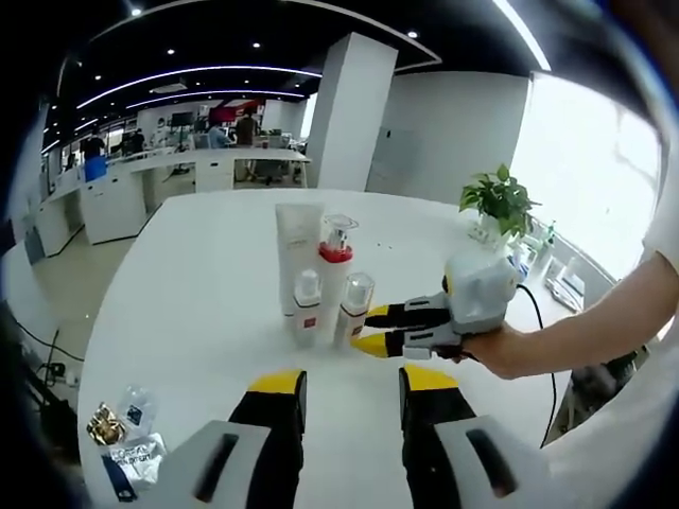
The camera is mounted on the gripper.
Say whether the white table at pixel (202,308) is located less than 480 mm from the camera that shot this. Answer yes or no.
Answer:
Yes.
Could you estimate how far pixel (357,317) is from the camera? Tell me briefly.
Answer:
It's roughly 269 mm from the lens.
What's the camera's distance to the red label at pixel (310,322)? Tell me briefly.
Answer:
Estimated at 268 mm.
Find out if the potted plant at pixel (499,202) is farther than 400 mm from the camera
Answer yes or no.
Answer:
Yes.
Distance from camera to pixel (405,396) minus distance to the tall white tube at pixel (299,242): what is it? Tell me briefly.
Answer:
I'd say -162 mm.
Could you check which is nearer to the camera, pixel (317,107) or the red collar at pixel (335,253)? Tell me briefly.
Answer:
The red collar at pixel (335,253) is closer.
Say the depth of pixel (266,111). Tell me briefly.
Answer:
It's 4558 mm away.
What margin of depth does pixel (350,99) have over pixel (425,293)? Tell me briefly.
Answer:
Pixel (350,99) sits 1573 mm further back.
